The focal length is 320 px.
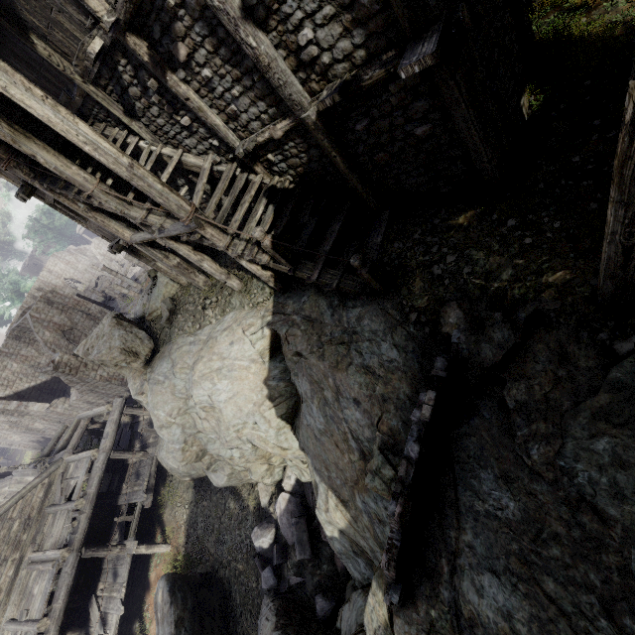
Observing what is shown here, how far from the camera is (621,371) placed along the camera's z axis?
12.9 ft

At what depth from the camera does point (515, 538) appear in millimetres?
3904

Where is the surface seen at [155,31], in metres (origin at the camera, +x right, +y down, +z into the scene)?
(-2.88, -5.09, 5.64)

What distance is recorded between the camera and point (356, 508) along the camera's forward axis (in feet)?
20.6

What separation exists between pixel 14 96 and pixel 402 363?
309 inches

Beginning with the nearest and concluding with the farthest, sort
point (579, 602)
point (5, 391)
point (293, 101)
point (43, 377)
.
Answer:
point (579, 602), point (293, 101), point (5, 391), point (43, 377)

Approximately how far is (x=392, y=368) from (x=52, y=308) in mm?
35893

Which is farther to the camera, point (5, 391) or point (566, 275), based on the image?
point (5, 391)

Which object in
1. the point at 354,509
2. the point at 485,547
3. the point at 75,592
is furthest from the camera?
the point at 75,592

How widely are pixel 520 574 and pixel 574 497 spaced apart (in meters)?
1.12

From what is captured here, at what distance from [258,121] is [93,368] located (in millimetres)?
22320

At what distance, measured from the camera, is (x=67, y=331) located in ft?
100

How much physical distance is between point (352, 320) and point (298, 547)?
781 cm

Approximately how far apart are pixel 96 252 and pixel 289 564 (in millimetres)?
49712

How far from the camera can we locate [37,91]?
519 cm

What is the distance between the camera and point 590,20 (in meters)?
6.22

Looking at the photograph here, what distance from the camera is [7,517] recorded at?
567 inches

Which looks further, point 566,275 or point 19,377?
point 19,377

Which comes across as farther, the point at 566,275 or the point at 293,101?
the point at 293,101

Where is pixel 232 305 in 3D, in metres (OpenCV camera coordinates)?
(-2.89, -0.42, 10.82)

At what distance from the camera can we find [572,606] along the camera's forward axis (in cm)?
339

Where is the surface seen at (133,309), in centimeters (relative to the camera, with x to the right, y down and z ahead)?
(-1902, -87, 3281)

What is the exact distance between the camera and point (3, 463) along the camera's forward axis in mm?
52281
